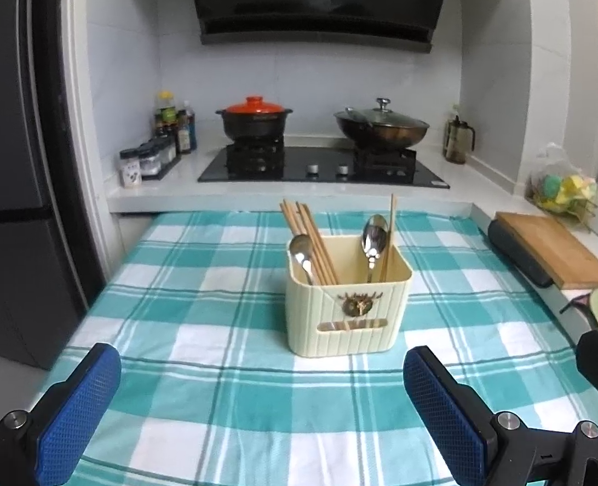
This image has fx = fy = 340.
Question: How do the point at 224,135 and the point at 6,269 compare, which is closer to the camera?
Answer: point at 6,269

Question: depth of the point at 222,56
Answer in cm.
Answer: 117.3

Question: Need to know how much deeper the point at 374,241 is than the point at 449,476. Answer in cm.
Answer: 21.2

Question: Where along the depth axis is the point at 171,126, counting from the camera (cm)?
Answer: 115.4

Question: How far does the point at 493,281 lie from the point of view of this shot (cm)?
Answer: 62.4

